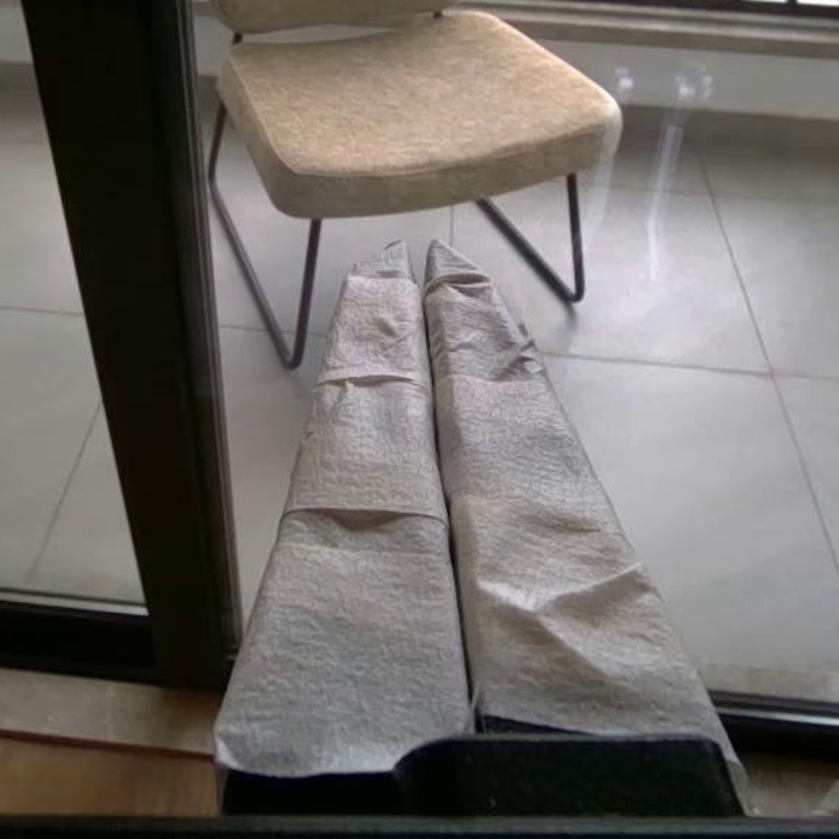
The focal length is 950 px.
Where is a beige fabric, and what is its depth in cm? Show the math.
Location: (429, 114)
Endpoints: (246, 139), (598, 87)
Size in the image = sqrt((598 - 246)^2 + (139 - 87)^2) = 356 px
Actual size: about 62.8 cm
Depth = focal length * actual size / size in the image = 950 * 62.8 / 356 = 167.6 cm
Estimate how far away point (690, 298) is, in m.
1.853
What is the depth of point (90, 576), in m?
1.417
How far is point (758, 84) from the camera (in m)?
2.191
